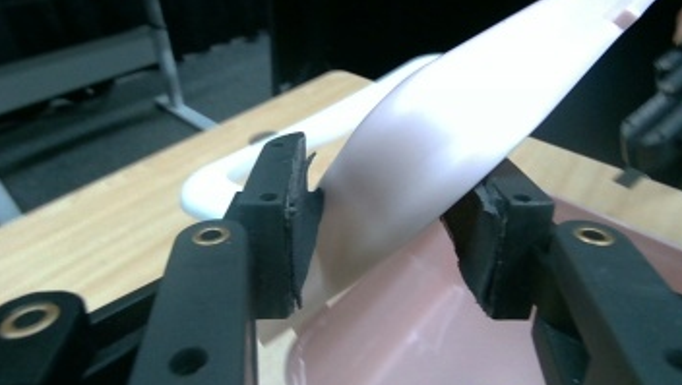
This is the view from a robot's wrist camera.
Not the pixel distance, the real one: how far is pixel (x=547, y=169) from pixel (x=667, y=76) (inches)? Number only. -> 10.8
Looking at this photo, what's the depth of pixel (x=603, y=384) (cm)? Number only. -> 5.5
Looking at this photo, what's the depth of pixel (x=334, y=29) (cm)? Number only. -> 149.7
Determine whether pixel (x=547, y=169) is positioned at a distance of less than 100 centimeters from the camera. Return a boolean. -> True
